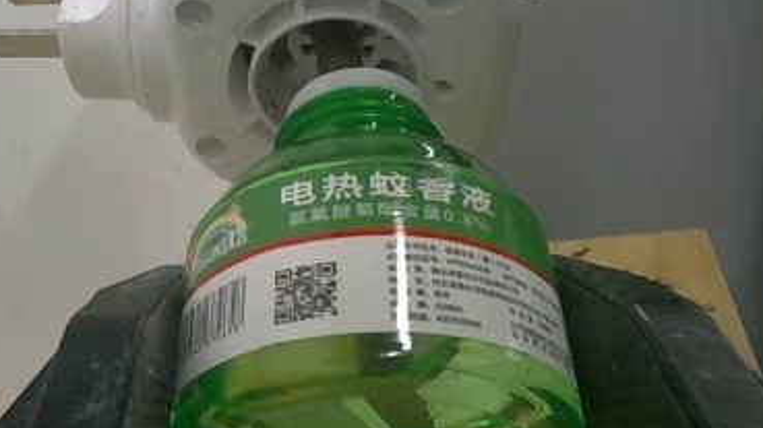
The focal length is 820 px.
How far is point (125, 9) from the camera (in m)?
0.113
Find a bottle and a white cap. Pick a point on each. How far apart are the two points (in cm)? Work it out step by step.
Bottle: pixel (377, 371), depth ≈ 6.9 cm
White cap: pixel (346, 77), depth ≈ 9.4 cm
Offset across the image ≈ 2.9 cm
Depth offset = 9.4 − 6.9 = 2.5 cm
Distance = √(offset across the image² + depth offset²) = √(2.9² + 2.5²) = 3.8 cm
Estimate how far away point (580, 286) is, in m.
0.084
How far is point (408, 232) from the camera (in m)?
0.075
